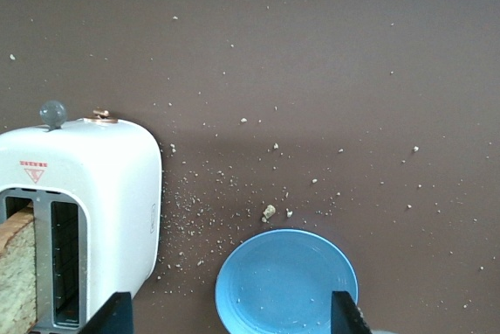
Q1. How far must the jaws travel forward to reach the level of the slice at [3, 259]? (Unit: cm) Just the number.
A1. 10.2

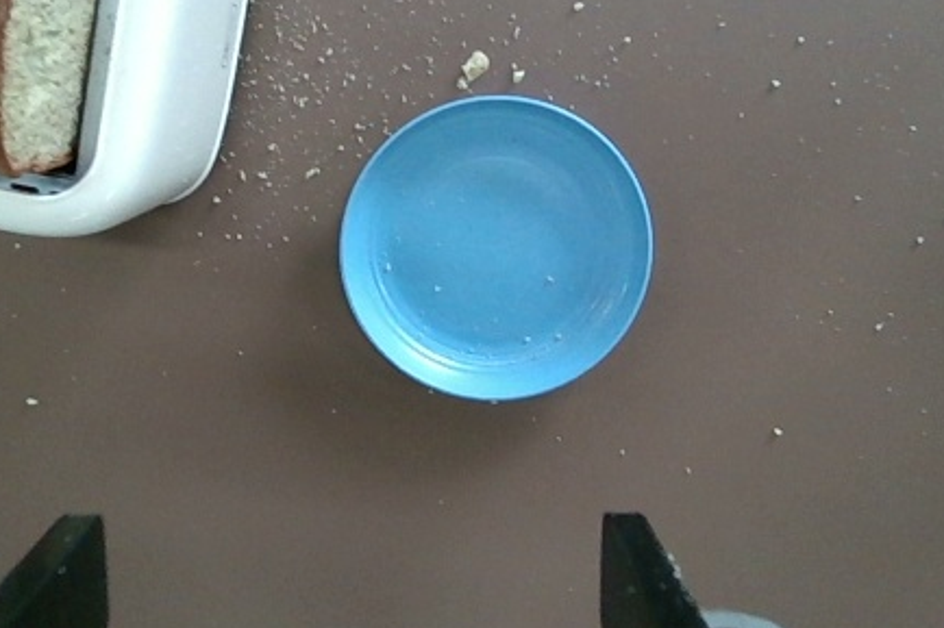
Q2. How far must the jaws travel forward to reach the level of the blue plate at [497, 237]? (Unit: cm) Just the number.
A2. 38.9

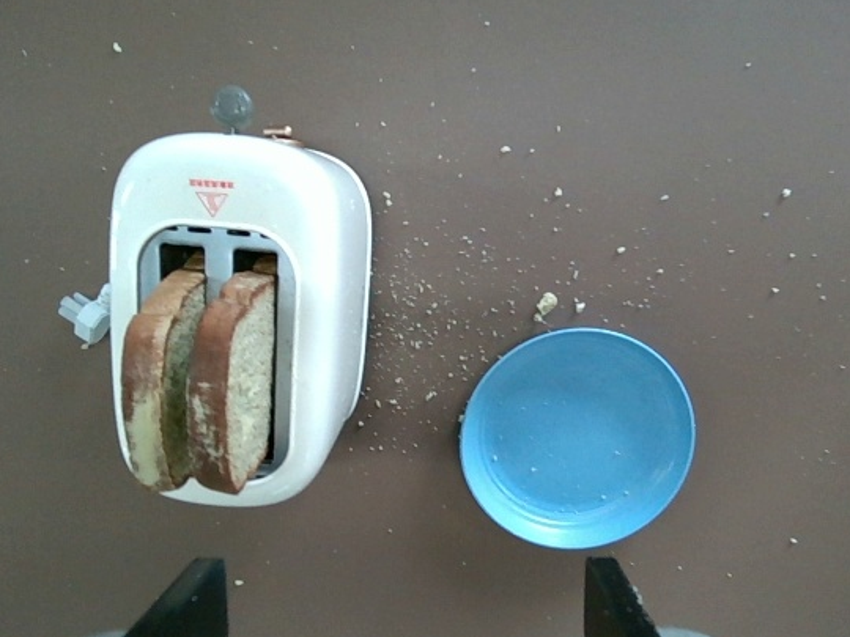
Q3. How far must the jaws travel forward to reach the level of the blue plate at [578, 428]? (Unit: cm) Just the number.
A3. 36.0

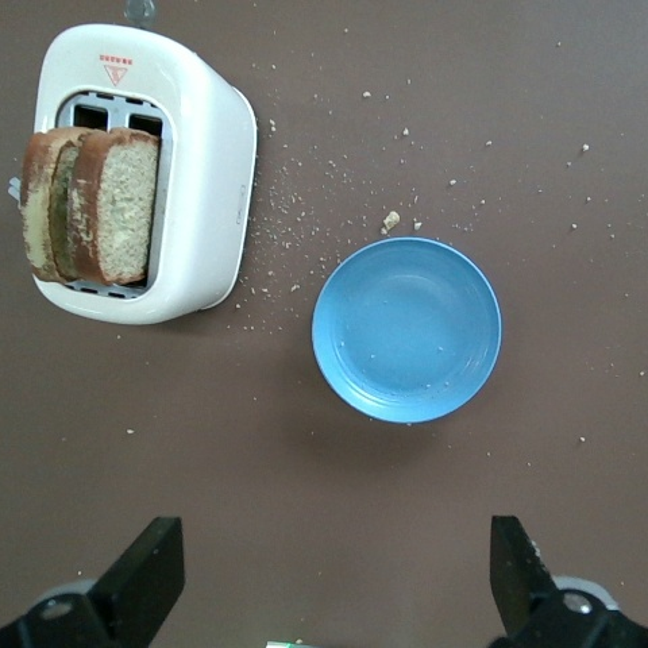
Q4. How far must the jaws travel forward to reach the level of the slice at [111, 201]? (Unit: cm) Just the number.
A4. 19.0

